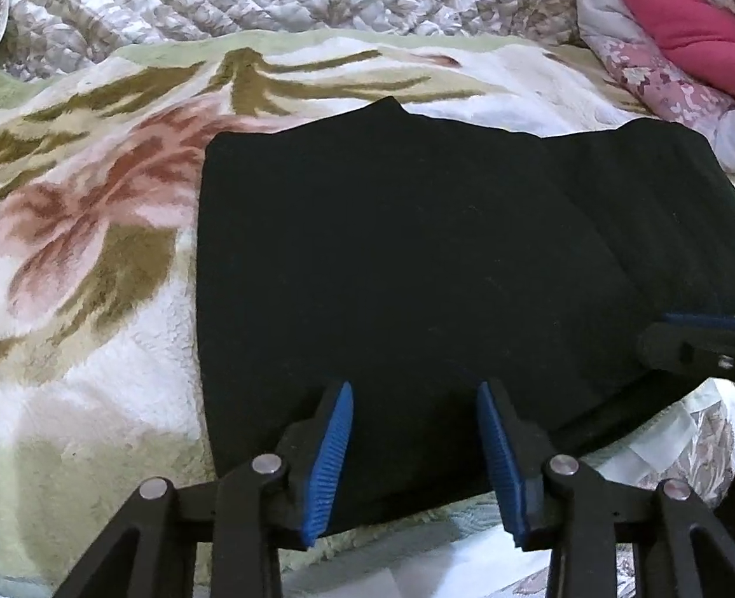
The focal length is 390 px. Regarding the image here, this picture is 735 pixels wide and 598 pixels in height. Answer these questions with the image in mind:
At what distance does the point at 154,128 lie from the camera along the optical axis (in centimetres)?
22.8

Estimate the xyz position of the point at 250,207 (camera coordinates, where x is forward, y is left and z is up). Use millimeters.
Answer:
(173, 55, 41)

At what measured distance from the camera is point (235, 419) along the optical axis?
12.1 centimetres

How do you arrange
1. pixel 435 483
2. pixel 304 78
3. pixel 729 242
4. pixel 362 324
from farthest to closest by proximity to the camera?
pixel 304 78
pixel 729 242
pixel 362 324
pixel 435 483

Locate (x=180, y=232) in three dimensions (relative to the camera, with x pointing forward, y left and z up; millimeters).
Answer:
(173, 91, 31)

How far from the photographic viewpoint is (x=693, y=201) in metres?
0.197

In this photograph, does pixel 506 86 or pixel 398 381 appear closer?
pixel 398 381

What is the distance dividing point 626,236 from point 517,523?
18.1 centimetres

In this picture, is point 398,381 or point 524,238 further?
point 524,238

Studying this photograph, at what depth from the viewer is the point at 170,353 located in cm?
13.8

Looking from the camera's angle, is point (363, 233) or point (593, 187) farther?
point (593, 187)

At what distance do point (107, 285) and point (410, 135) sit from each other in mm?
182

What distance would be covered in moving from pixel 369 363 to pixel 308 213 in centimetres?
7.7

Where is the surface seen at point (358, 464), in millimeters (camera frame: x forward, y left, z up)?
(114, 4, -51)

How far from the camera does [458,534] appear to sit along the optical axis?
0.371 feet

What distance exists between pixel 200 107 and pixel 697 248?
0.357 meters

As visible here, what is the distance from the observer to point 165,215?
179 millimetres

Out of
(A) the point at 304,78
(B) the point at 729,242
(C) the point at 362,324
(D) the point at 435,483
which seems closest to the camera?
(D) the point at 435,483

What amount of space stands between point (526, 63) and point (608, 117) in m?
0.128

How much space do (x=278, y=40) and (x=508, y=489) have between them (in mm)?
442

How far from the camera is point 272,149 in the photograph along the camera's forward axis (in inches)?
7.78

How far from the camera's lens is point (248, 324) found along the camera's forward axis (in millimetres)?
141

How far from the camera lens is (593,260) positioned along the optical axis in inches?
6.61
